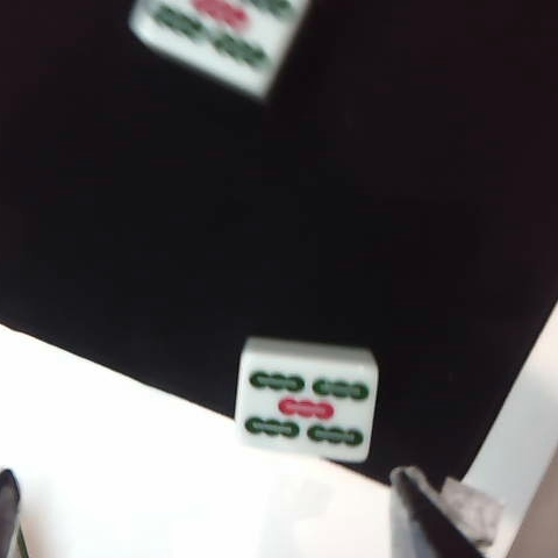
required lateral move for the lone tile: right
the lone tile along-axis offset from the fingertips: 0.066 m
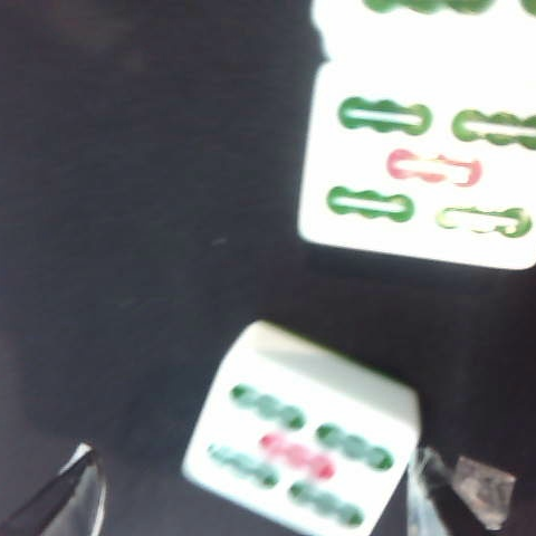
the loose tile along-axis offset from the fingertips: 0.013 m
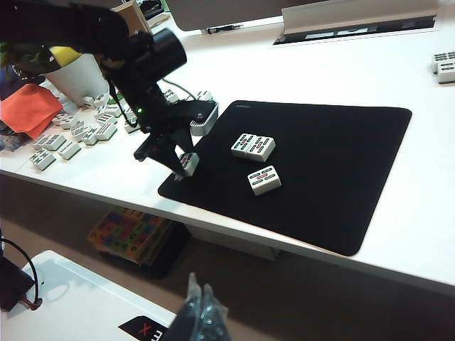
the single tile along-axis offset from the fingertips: 0.352 m
